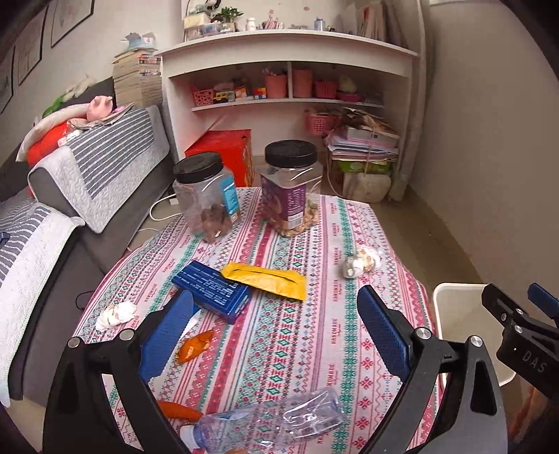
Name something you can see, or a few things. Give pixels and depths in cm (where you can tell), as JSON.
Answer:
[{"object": "blue box", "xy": [212, 290], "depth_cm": 28.6}, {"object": "grey sofa", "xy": [87, 181]}, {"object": "yellow wrapper", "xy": [268, 279], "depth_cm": 31.0}, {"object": "clear plastic bottle", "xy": [273, 423]}, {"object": "patterned table", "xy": [314, 348], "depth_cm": 25.3}]

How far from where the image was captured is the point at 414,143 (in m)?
0.72

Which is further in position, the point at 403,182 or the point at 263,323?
the point at 403,182

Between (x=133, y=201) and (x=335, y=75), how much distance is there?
115.3 centimetres

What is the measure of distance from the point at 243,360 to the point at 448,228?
2.864 ft

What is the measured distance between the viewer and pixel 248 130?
3.392ft

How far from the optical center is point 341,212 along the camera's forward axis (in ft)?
1.52

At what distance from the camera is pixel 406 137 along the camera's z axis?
29.06 inches

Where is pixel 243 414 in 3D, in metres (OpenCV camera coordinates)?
(-0.038, 0.222, 0.187)

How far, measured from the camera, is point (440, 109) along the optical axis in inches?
23.10

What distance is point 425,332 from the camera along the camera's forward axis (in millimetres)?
63

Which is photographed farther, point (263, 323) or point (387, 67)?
point (387, 67)

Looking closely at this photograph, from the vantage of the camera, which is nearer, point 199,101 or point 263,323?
point 263,323

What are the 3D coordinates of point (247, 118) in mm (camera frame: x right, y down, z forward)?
(-151, -623, 1074)

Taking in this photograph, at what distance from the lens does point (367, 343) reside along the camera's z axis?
24.8 centimetres

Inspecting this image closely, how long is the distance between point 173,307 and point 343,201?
488mm

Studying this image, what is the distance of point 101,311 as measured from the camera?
0.28 meters

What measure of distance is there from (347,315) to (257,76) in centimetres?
110.5
